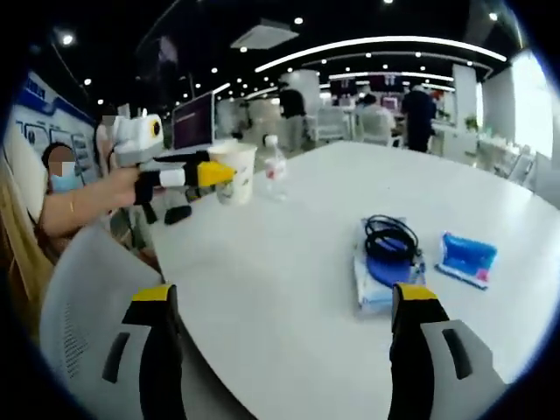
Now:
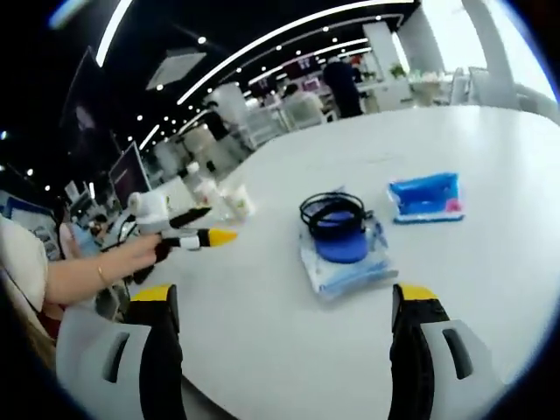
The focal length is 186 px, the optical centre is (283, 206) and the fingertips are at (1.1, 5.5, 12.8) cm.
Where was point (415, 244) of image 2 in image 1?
[444, 293]
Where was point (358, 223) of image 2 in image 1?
[410, 256]
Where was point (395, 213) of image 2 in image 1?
[440, 260]
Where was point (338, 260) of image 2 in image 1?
[383, 281]
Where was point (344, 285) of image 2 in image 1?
[383, 306]
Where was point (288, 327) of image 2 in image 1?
[321, 327]
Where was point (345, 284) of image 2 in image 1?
[384, 305]
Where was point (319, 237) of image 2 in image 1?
[372, 254]
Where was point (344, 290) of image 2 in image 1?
[380, 310]
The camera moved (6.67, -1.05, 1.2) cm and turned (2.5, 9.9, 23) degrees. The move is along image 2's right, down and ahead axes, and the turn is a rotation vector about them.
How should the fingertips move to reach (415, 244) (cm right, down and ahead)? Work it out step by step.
Match in image 1: (444, 293)
Lens distortion: too large to triangulate
Estimated depth ≈ 20.7 cm
Right of the camera ≈ 18.2 cm
Down from the camera ≈ 5.3 cm
Offset = (right, down, depth) - fingertips = (18.2, 5.3, 20.7) - (1.1, 5.5, 12.8) = (17.1, -0.2, 7.9) cm
Between the fingers? no
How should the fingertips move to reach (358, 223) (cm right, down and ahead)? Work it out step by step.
Match in image 1: (410, 256)
Lens distortion: too large to triangulate
Estimated depth ≈ 25.6 cm
Right of the camera ≈ 10.9 cm
Down from the camera ≈ 2.6 cm
Offset = (right, down, depth) - fingertips = (10.9, 2.6, 25.6) - (1.1, 5.5, 12.8) = (9.8, -2.9, 12.8) cm
Between the fingers? no
